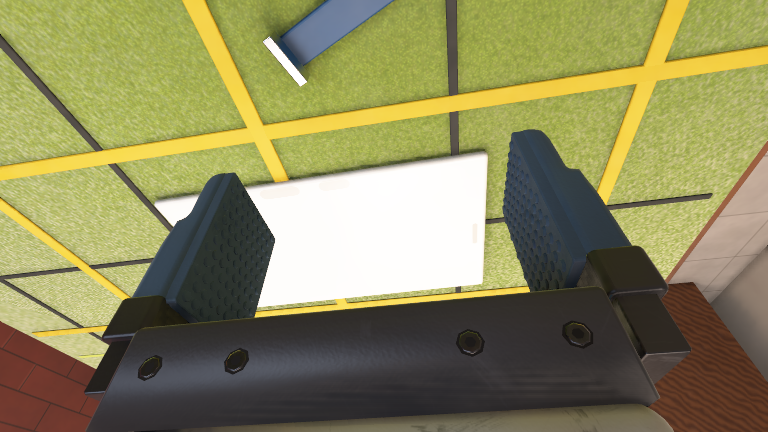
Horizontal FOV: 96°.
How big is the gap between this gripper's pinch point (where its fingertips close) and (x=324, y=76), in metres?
0.20

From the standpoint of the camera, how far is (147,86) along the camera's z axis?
29.2cm

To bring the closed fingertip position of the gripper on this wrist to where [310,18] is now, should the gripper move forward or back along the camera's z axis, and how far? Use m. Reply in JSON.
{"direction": "forward", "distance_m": 0.120}

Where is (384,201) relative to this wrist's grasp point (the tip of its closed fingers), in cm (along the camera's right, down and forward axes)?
(0.3, -0.7, 24.5)

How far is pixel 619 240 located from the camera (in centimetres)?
7.7

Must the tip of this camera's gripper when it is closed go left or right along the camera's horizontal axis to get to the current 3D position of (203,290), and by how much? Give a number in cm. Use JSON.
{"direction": "left", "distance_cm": 4.8}

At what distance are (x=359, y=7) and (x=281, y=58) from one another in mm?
67

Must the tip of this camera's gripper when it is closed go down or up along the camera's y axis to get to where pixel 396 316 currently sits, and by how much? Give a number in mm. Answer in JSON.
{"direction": "down", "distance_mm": 28}

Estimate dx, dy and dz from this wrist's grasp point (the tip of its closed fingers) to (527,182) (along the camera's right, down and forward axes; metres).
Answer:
(0.044, -0.001, -0.030)

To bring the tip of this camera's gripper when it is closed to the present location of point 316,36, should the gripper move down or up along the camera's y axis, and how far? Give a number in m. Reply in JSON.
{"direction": "up", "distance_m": 0.125}

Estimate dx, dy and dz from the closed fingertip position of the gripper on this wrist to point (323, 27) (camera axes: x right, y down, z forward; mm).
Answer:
(-42, -130, 124)

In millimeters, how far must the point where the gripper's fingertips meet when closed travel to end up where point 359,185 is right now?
231

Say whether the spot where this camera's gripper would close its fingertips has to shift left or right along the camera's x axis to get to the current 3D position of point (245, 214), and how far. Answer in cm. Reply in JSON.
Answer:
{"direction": "left", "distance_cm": 4.8}

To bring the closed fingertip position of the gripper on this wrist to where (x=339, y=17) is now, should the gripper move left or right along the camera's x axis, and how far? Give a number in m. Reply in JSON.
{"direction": "left", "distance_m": 0.029}

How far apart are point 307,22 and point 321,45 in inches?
0.71

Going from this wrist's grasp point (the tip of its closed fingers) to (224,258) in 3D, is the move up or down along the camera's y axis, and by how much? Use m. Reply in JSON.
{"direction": "down", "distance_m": 0.022}

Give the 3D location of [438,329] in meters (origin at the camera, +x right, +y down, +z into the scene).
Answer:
(0.010, 0.021, 0.063)

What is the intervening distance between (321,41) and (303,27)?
1.5 cm

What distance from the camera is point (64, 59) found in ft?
0.91

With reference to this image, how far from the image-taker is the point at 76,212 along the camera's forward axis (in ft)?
1.31
